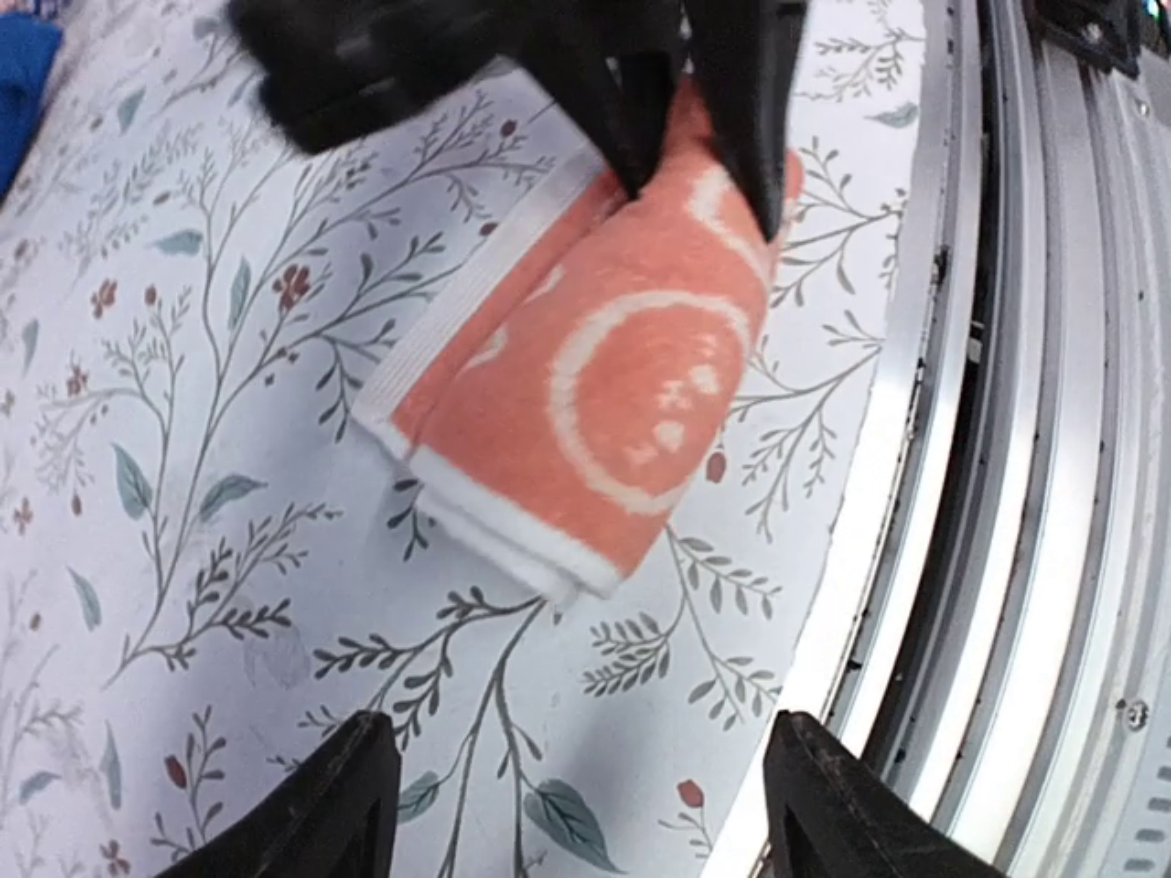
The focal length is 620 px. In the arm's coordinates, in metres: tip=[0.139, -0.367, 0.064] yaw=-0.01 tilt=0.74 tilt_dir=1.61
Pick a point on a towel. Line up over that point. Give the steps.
Towel: pixel (555, 397)
Spot straight below the gripper: (594, 699)
Gap right in the image ~ -0.006 m
Gap up in the image ~ 0.063 m
Image right, in the arm's axes = (cos(yaw), sin(yaw)) = (cos(-0.01), sin(-0.01)) = (1.000, -0.010)
Image up, in the arm's axes = (-sin(yaw), cos(yaw)) = (0.010, 1.000)
Move = gap right * image right + gap up * image up = -0.006 * (1.000, -0.010) + 0.063 * (0.010, 1.000) = (-0.005, 0.063) m
New position = tip + move = (0.139, -0.367) + (-0.005, 0.063) = (0.134, -0.304) m
Length of the move = sqrt((-0.005)**2 + 0.063**2) = 0.063 m
Lined up before the move (within 0.02 m)? 0.063 >= 0.02, so no
